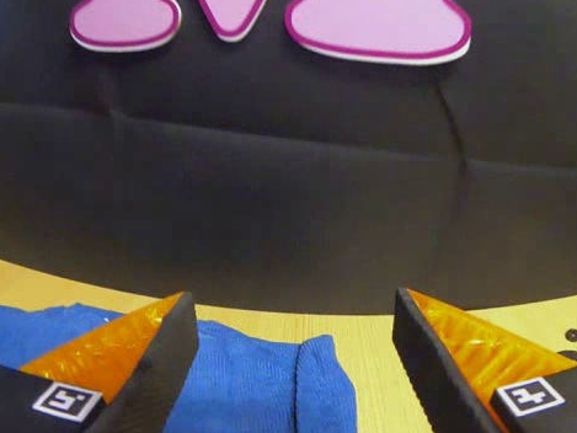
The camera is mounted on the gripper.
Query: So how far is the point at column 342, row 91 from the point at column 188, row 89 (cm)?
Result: ~13.1 cm
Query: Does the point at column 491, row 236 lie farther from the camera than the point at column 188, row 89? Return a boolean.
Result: true
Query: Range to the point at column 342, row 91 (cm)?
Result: ~30.0 cm
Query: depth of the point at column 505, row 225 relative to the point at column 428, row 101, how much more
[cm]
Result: ~6.6 cm
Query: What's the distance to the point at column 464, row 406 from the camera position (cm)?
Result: ~7.7 cm
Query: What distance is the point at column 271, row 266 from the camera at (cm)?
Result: ~40.7 cm
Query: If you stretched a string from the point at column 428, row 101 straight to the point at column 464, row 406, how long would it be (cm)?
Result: ~28.2 cm
